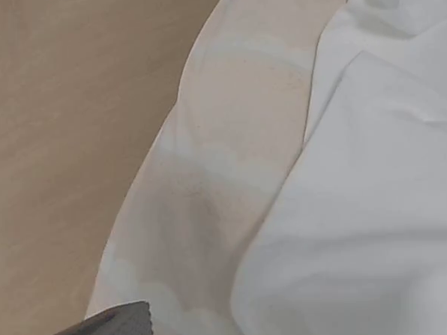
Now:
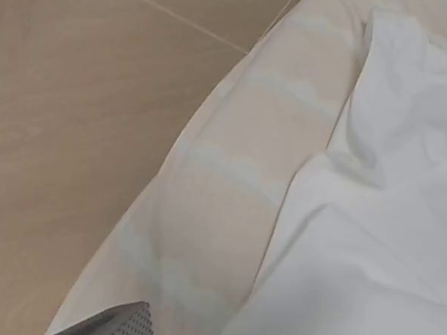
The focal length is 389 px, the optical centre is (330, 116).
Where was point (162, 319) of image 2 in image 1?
[214, 200]
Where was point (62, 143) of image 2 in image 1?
[84, 119]
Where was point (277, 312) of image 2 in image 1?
[333, 164]
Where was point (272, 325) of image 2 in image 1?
[331, 178]
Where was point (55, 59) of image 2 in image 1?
[56, 44]
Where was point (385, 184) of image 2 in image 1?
[411, 31]
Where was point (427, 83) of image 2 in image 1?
out of view
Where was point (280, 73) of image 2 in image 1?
out of view
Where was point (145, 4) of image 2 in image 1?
out of view
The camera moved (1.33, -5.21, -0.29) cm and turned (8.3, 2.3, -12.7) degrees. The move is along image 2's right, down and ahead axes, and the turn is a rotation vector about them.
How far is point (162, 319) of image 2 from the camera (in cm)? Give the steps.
Same point in image 1: (214, 200)
Lens distortion: too large to triangulate
Depth by eye ≈ 17.8 cm
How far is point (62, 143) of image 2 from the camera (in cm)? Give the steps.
Same point in image 1: (84, 119)
Lens distortion: too large to triangulate
Depth by eye ≈ 59.9 cm
